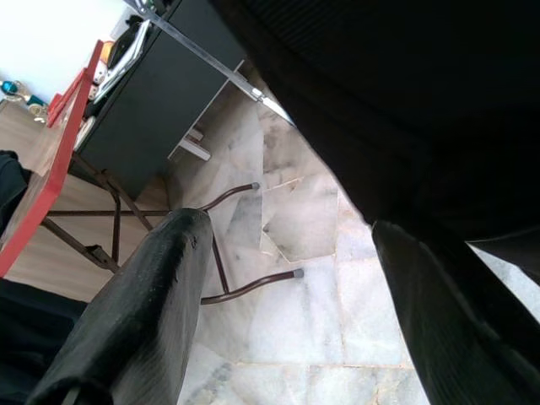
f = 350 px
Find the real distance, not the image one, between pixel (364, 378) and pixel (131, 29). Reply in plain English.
A straight line from pixel (364, 378) to pixel (131, 29) would be 140.0 centimeters long.

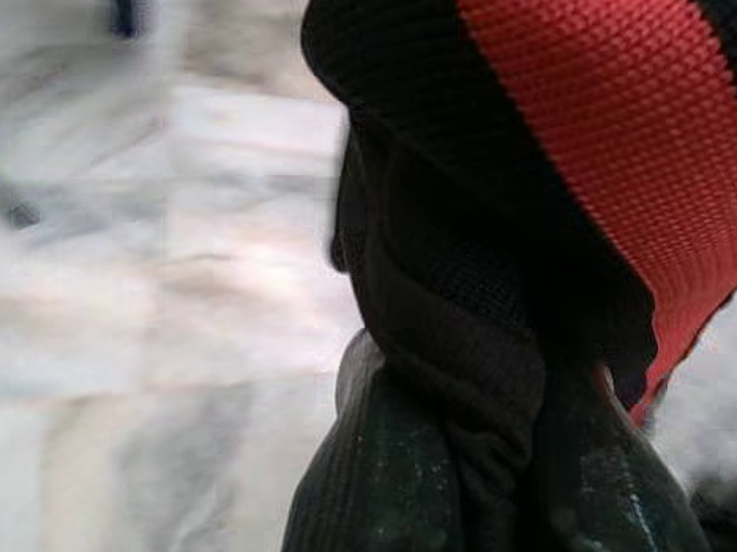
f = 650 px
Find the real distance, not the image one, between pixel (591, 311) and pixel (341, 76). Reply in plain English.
A straight line from pixel (591, 311) to pixel (341, 76) would be 3.5 centimeters long.

